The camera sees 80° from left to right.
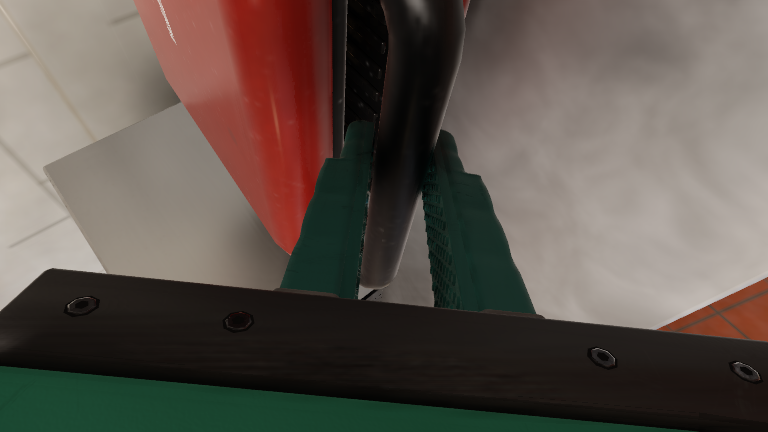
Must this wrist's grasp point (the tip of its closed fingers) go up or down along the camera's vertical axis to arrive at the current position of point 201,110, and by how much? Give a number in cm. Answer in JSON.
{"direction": "up", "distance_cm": 4.3}

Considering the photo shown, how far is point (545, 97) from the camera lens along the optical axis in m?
0.25

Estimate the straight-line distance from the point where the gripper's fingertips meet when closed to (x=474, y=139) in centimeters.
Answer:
12.6

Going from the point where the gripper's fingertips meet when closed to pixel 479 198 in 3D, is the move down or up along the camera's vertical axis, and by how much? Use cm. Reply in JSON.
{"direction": "down", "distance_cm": 2.4}

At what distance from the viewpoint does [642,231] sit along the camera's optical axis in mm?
249

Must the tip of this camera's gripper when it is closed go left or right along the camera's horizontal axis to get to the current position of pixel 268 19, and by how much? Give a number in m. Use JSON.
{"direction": "left", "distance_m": 0.047}

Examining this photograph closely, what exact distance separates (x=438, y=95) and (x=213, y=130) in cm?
22.3

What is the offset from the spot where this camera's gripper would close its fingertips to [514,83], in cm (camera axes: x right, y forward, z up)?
(6.8, 5.6, 4.6)

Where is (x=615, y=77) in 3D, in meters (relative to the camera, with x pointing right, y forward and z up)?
(0.107, 0.213, 0.064)

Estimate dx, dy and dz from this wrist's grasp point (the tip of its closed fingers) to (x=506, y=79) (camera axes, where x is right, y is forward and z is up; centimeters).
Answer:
(6.4, 5.9, 4.9)

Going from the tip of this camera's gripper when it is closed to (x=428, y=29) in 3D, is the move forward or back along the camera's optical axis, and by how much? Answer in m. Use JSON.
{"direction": "back", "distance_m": 0.086}

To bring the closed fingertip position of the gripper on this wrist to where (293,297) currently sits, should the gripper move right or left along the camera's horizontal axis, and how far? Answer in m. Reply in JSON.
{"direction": "left", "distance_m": 0.022}

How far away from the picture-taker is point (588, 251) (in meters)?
0.29

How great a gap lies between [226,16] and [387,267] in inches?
5.54

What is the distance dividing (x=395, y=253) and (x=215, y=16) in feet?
0.43

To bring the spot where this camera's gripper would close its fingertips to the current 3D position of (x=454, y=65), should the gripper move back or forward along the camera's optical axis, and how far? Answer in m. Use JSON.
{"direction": "back", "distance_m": 0.075}

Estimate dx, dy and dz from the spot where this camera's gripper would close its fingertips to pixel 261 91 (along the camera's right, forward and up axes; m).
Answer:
(-0.057, -0.015, 0.022)

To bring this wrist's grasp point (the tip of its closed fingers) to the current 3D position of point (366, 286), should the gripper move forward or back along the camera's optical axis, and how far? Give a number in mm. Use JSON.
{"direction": "forward", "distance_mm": 74}

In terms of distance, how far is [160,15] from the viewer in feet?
0.89

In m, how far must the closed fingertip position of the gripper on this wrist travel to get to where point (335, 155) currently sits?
0.08
